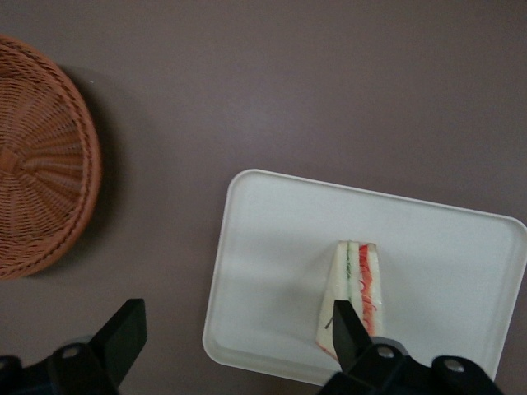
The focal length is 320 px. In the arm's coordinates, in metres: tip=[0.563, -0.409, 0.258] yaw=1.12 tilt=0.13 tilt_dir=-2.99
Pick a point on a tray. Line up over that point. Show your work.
Tray: pixel (272, 247)
Going straight down, the gripper lands at: (270, 230)
Gap right in the picture ≈ 0.003 m
Gap up in the picture ≈ -0.022 m
Picture right, in the arm's axes = (cos(yaw), sin(yaw)) = (cos(1.12), sin(1.12)) = (0.436, 0.900)
Picture up, in the arm's axes = (-sin(yaw), cos(yaw)) = (-0.900, 0.436)
Move = gap right · picture right + gap up · picture up = 0.003 · (0.436, 0.900) + (-0.022) · (-0.900, 0.436) = (0.021, -0.007) m
New position = tip + move = (0.563, -0.409) + (0.021, -0.007) = (0.584, -0.416) m
Length of the move = √(0.021² + (-0.007)²) = 0.022 m
Lined up already (within 0.02 m)? 0.022 ≥ 0.02, so no
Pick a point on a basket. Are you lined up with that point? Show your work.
Basket: pixel (42, 155)
Going straight down, the gripper lands at: (270, 230)
Gap right in the picture ≈ -0.295 m
Gap up in the picture ≈ 0.102 m
Picture right, in the arm's axes = (cos(yaw), sin(yaw)) = (cos(1.12), sin(1.12)) = (0.436, 0.900)
Picture up, in the arm's axes = (-sin(yaw), cos(yaw)) = (-0.900, 0.436)
Move = gap right · picture right + gap up · picture up = -0.295 · (0.436, 0.900) + 0.102 · (-0.900, 0.436) = (-0.220, -0.221) m
New position = tip + move = (0.563, -0.409) + (-0.220, -0.221) = (0.343, -0.630) m
Length of the move = √((-0.220)² + (-0.221)²) = 0.312 m
Lined up (within 0.02 m)? 0.312 ≥ 0.02, so no
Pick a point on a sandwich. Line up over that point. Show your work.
Sandwich: pixel (356, 285)
Going straight down, the gripper lands at: (270, 230)
Gap right in the picture ≈ 0.105 m
Gap up in the picture ≈ -0.063 m
Picture right, in the arm's axes = (cos(yaw), sin(yaw)) = (cos(1.12), sin(1.12)) = (0.436, 0.900)
Picture up, in the arm's axes = (-sin(yaw), cos(yaw)) = (-0.900, 0.436)
Move = gap right · picture right + gap up · picture up = 0.105 · (0.436, 0.900) + (-0.063) · (-0.900, 0.436) = (0.102, 0.067) m
New position = tip + move = (0.563, -0.409) + (0.102, 0.067) = (0.665, -0.342) m
Length of the move = √(0.102² + 0.067²) = 0.122 m
Lined up already (within 0.02 m)? 0.122 ≥ 0.02, so no
